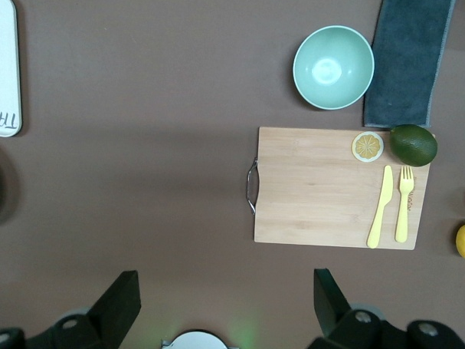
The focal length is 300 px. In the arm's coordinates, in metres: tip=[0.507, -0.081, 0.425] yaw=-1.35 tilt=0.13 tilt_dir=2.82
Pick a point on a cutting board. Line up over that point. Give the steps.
Cutting board: at (319, 195)
Going straight down, the gripper lands at: (253, 147)
Offset right in the image ≈ 0.129 m
Offset up in the image ≈ -0.093 m
Image right, in the arm's axes = (cos(yaw), sin(yaw)) = (cos(-1.35), sin(-1.35)) = (0.219, -0.976)
Image up, in the arm's axes = (-sin(yaw), cos(yaw)) = (0.976, 0.219)
Move = offset right × image right + offset up × image up = 0.129 × (0.219, -0.976) + (-0.093) × (0.976, 0.219) = (-0.063, -0.146) m
Goal = tip + move = (0.507, -0.081) + (-0.063, -0.146) = (0.444, -0.227) m
Length of the move = √((-0.063)² + (-0.146)²) = 0.159 m
Lined up before the move (within 0.02 m)? 0.159 ≥ 0.02, so no
